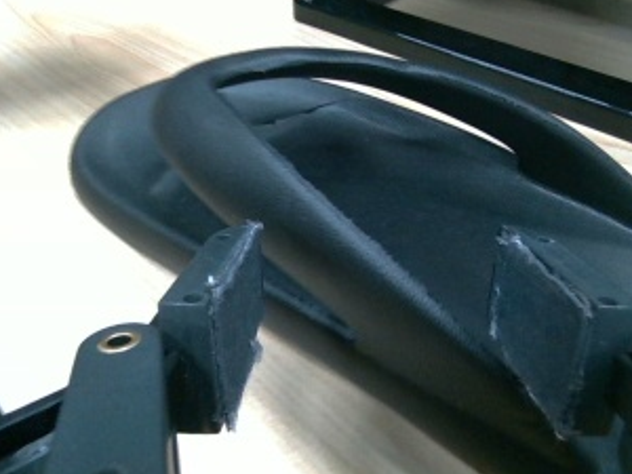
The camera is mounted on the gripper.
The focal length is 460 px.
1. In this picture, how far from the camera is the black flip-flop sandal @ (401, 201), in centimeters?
roughly 15.4 centimeters
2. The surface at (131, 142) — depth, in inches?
roughly 7.5 inches
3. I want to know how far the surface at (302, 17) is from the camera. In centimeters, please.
roughly 30.2 centimeters
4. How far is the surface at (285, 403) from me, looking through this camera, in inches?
roughly 5.2 inches
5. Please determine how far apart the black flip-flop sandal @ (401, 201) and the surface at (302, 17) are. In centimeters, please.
roughly 20.1 centimeters
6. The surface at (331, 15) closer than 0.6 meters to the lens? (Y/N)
Y
